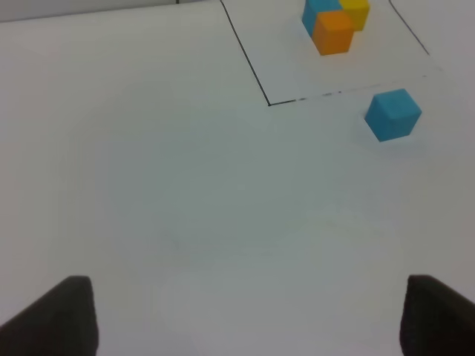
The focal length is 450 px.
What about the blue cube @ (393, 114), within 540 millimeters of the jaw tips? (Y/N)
Y
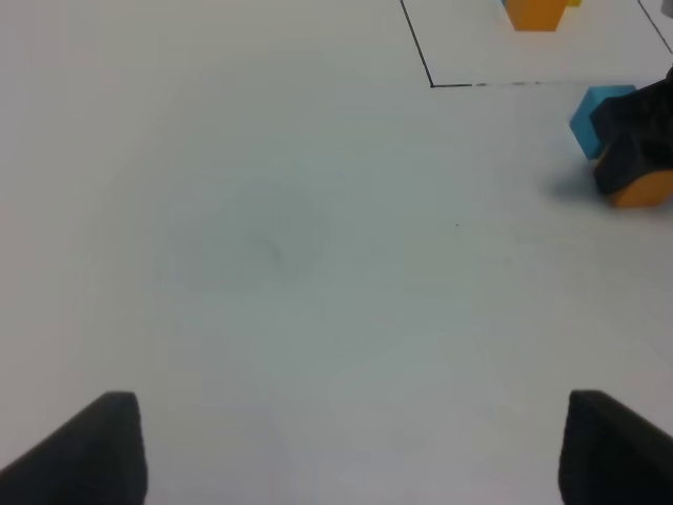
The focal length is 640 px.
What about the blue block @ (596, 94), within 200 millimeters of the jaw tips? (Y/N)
N
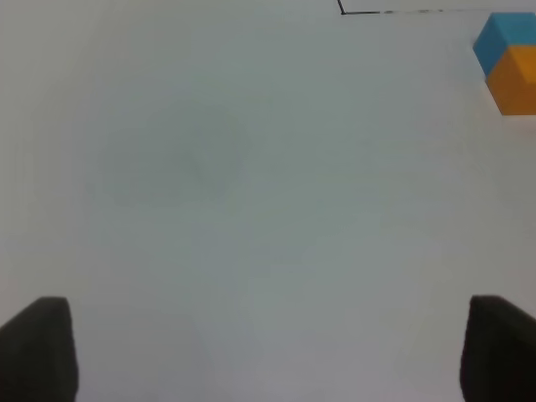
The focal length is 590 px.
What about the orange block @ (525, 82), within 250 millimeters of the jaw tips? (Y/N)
N
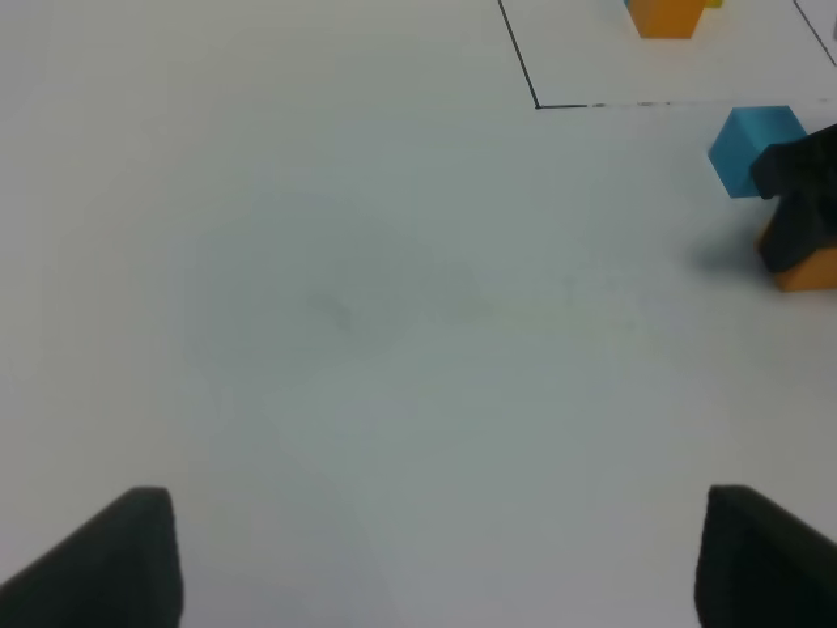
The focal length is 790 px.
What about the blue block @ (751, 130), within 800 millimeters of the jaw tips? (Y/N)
Y
